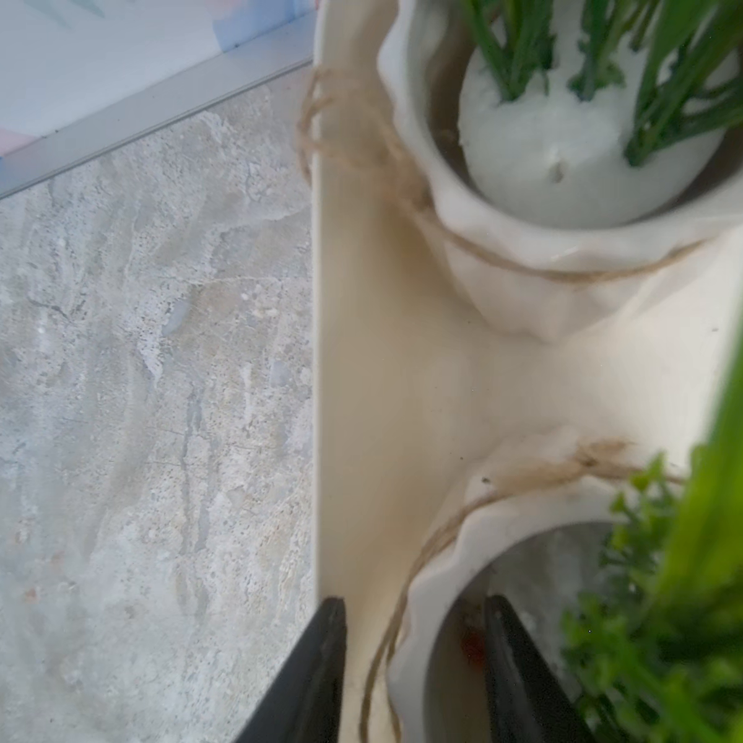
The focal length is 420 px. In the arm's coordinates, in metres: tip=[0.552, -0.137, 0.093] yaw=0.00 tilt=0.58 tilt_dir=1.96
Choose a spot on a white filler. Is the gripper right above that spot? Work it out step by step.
White filler: pixel (543, 145)
Going straight down, the gripper lands at: (415, 611)
Offset right in the image ≈ 0.031 m
Offset up in the image ≈ 0.099 m
Image right, in the arm's axes = (cos(yaw), sin(yaw)) = (cos(0.00), sin(0.00)) = (1.000, 0.000)
Image up, in the arm's axes = (-sin(yaw), cos(yaw)) = (0.000, 1.000)
Move = offset right × image right + offset up × image up = 0.031 × (1.000, 0.000) + 0.099 × (0.000, 1.000) = (0.031, 0.099) m
Goal = tip + move = (0.552, -0.137) + (0.031, 0.099) = (0.583, -0.038) m
Distance to move = √(0.031² + 0.099²) = 0.104 m
Lined up (within 0.02 m)? 0.104 ≥ 0.02, so no
